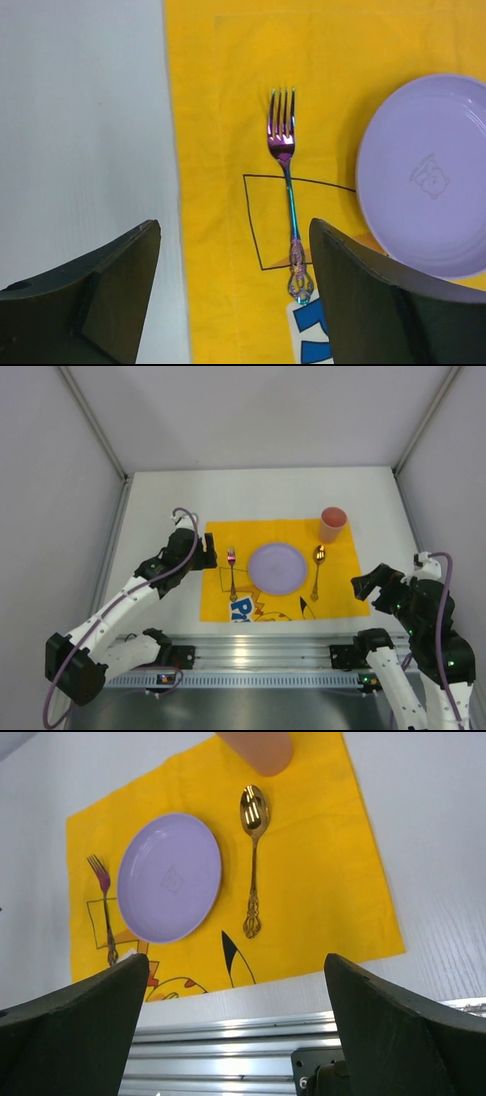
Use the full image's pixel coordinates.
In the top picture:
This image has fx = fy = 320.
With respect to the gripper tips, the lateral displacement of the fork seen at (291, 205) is 2.2 in right.
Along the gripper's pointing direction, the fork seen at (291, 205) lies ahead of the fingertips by 3.9 in.
